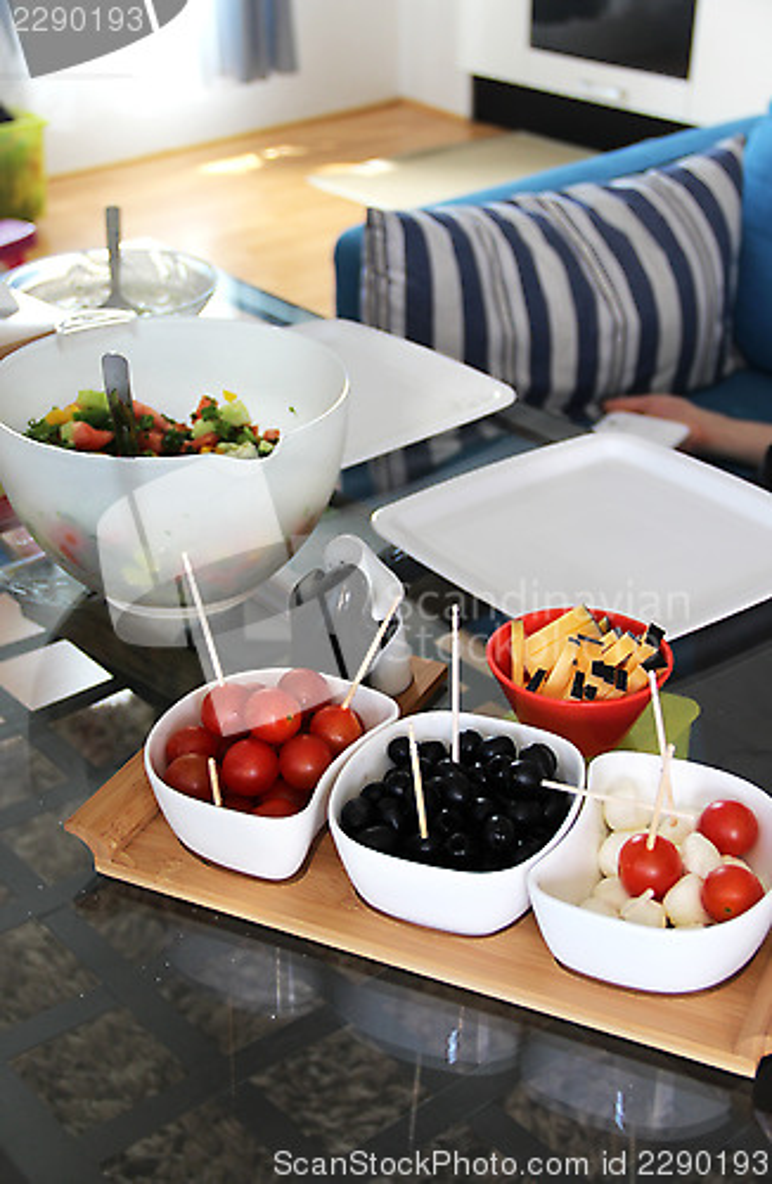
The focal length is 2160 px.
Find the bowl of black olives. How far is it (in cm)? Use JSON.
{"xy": [453, 818], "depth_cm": 99.9}
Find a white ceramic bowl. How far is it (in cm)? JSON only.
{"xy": [439, 882], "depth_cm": 97.9}
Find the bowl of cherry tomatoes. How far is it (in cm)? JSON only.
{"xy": [259, 763], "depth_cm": 104.6}
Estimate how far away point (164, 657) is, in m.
1.200
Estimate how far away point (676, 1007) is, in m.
0.962
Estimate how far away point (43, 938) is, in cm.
101.3
